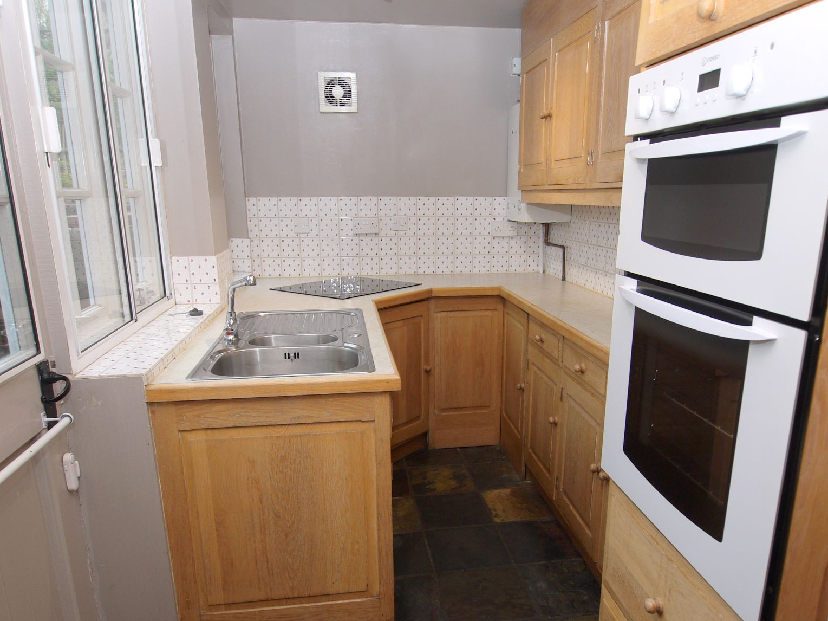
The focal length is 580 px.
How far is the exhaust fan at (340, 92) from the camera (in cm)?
315.9
